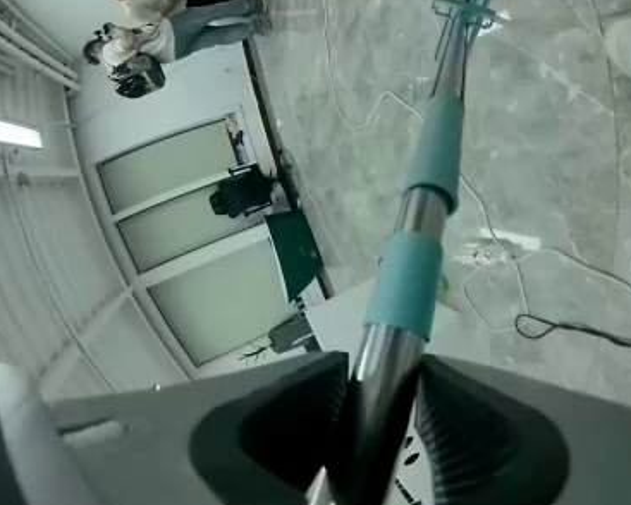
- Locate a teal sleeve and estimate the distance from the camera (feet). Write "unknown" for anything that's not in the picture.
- (406, 273), 0.3 feet
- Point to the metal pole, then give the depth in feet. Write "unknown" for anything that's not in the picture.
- (377, 416), 0.3 feet
